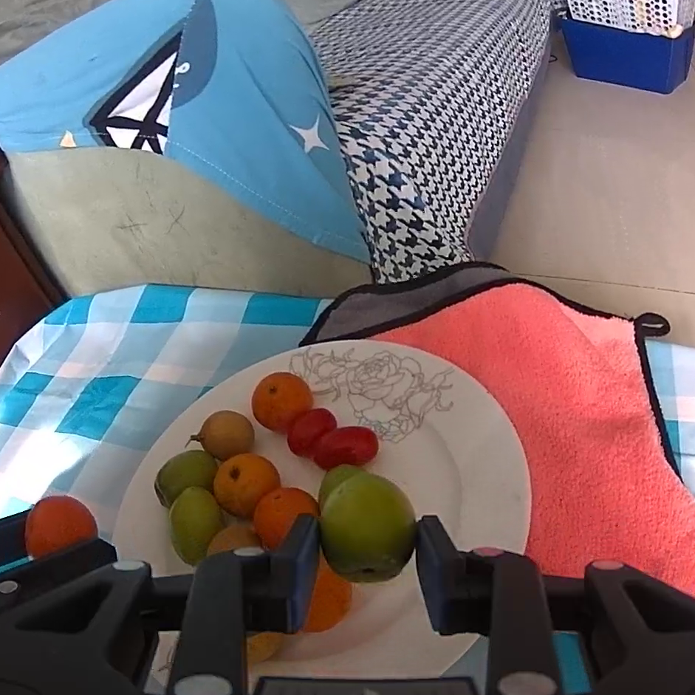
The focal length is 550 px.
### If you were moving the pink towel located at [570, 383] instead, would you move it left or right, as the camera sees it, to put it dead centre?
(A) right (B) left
(B)

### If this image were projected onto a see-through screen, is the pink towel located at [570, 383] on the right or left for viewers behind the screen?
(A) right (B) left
(B)

